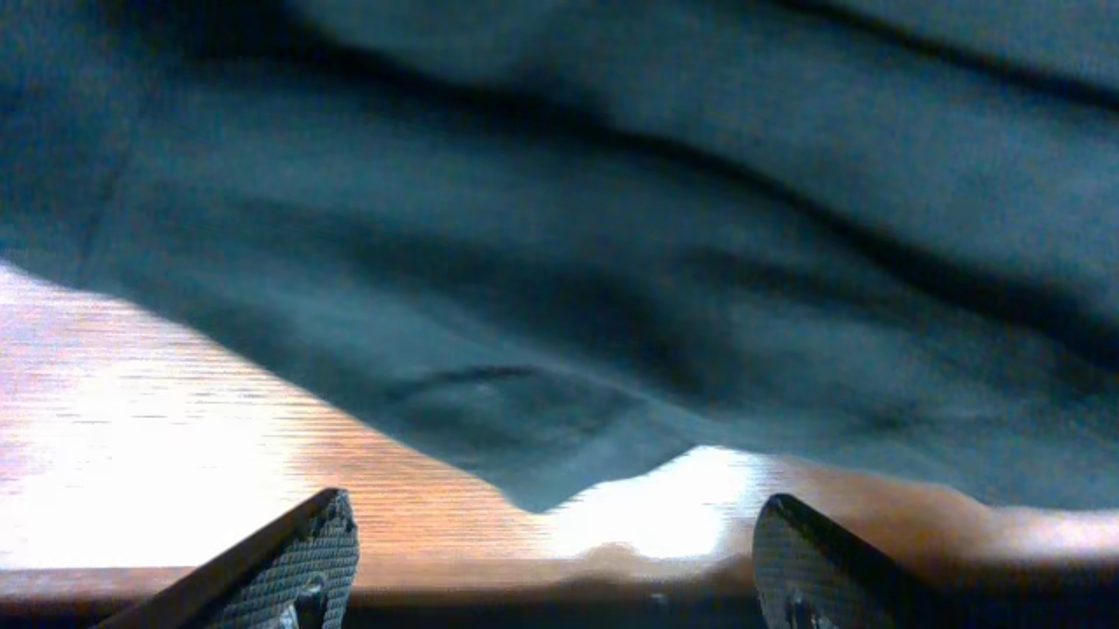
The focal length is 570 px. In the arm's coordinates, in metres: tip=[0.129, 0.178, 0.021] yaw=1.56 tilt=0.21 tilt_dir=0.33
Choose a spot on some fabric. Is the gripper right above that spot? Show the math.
Fabric: at (600, 233)
Going straight down, the gripper lands at: (544, 396)
Error right in the image: about 0.010 m
Error up in the image: about 0.039 m
Image right, in the arm's axes = (cos(yaw), sin(yaw)) = (cos(1.56), sin(1.56)) = (0.011, 1.000)
Image up, in the arm's axes = (-sin(yaw), cos(yaw)) = (-1.000, 0.011)
Move = error right * image right + error up * image up = 0.010 * (0.011, 1.000) + 0.039 * (-1.000, 0.011) = (-0.039, 0.010) m
Goal = tip + move = (0.129, 0.178) + (-0.039, 0.010) = (0.090, 0.188) m
Length of the move = sqrt((-0.039)^2 + 0.010^2) = 0.040 m
Lined up (within 0.02 m)? 0.040 >= 0.02, so no
